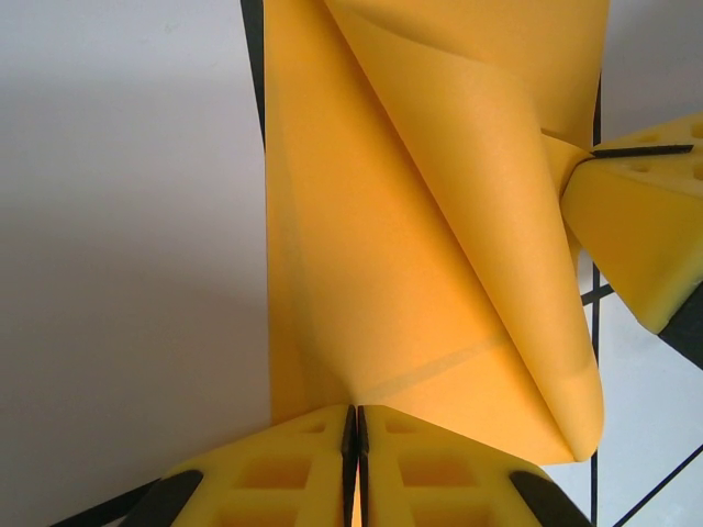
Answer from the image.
[request] Would the hand remain short of the paper at (417, 253) following a 0.01 metres forward move along its axis? (yes/no)
[reply] yes
